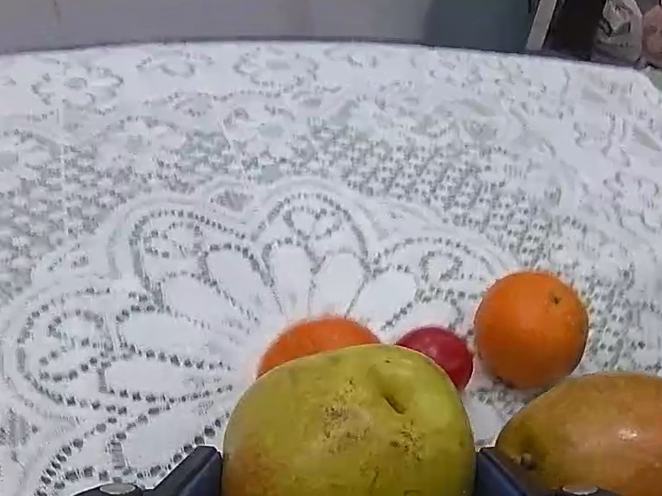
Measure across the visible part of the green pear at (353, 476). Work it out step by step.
Physical size ≈ 5.3 cm
Endpoints: (222, 476), (473, 476)
Apparent size = 473 - 222 = 251 px
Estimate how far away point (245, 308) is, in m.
0.267
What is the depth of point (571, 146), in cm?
43.6
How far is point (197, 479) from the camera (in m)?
0.123
